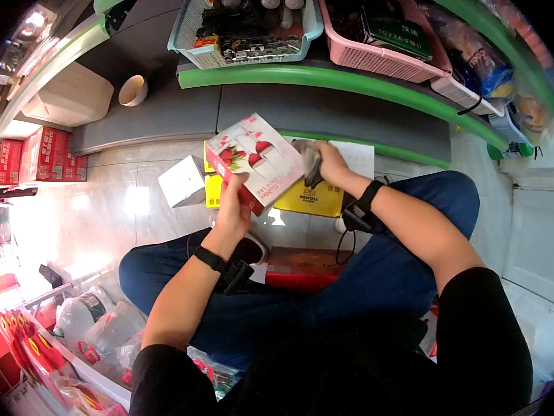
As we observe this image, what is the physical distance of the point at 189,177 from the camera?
61.6cm

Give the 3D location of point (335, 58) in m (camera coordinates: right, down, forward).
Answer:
(0.106, -0.273, 0.307)

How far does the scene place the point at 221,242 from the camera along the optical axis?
1.257ft

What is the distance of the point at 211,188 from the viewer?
1.967 ft

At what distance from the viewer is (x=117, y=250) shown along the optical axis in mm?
935

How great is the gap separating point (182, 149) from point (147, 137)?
7.13 inches

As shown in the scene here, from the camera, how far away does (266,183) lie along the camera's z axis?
42.5 centimetres

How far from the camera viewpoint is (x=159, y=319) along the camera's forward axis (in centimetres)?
27.8

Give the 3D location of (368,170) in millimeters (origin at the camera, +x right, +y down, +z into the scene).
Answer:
(276, -115, 596)

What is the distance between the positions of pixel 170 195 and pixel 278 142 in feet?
1.289

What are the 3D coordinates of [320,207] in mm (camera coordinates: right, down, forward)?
(121, -1, 588)

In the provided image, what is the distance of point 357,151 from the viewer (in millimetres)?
591

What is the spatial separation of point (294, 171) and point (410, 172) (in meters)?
0.659

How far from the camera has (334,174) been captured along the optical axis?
0.443 metres

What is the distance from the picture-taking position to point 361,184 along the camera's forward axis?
16.78 inches
